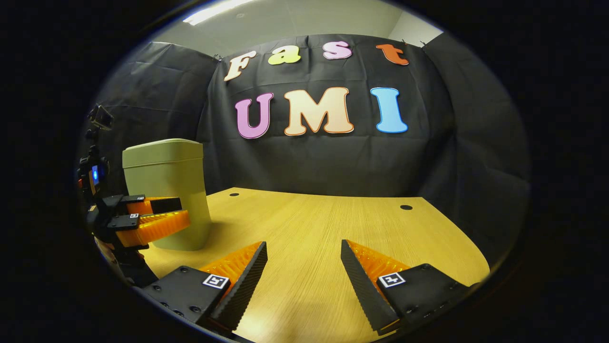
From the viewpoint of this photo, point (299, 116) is 28.4 in away.
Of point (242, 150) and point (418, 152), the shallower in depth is point (418, 152).
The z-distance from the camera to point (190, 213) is 10.7 in.
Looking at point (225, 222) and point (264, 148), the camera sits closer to point (225, 222).
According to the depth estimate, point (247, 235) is 15.0 in from the camera.
